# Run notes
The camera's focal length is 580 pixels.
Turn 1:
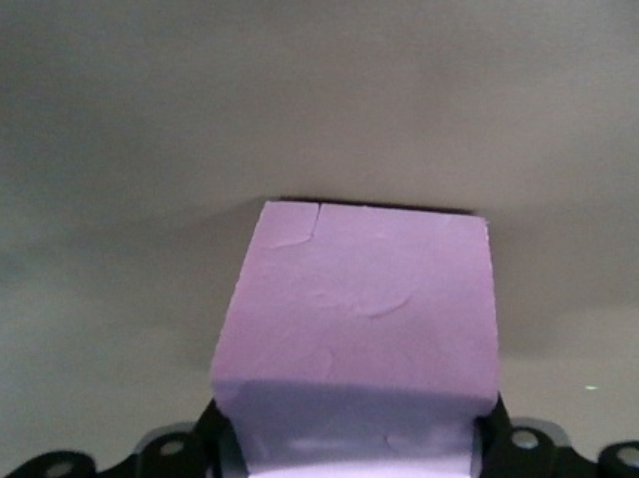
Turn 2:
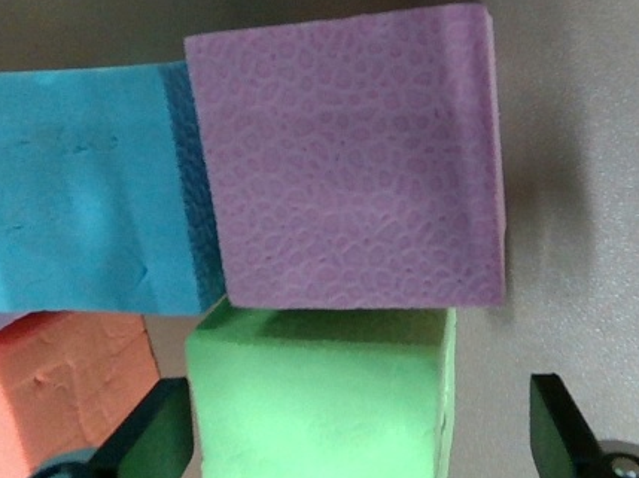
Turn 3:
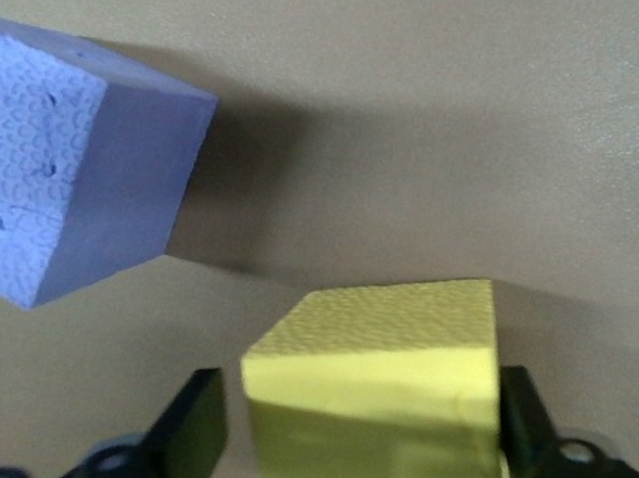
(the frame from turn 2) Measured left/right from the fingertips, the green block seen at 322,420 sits 7 mm left.
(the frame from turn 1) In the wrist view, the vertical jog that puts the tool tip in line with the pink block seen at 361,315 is 32 mm up.
